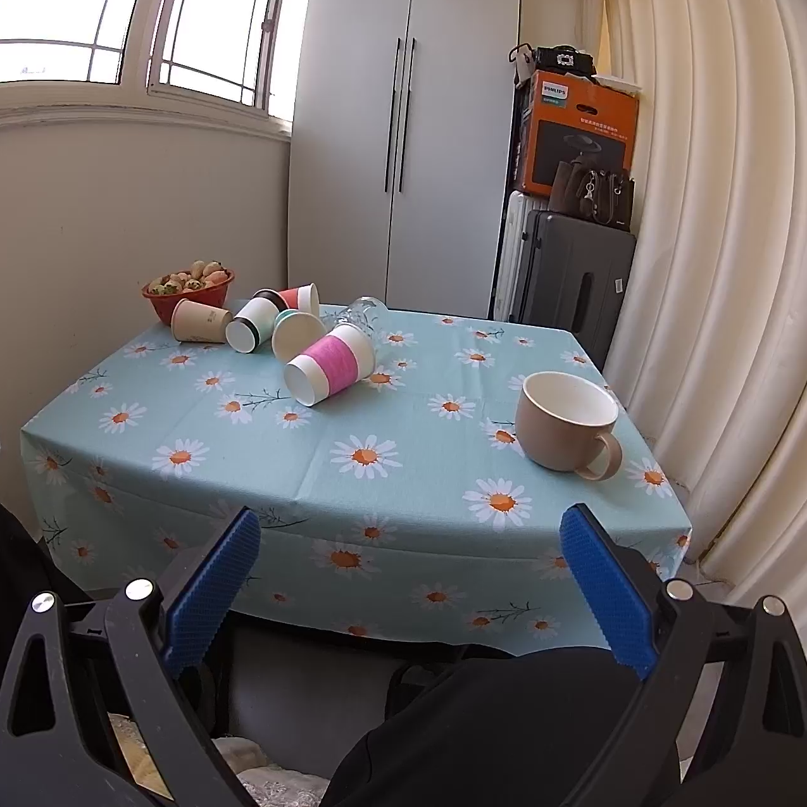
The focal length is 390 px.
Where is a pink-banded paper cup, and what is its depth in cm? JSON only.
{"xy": [336, 359], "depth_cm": 41.8}
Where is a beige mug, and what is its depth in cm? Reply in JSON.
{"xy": [557, 431], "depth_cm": 32.4}
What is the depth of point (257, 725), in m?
0.411
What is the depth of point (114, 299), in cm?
74.7
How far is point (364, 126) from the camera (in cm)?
139.8
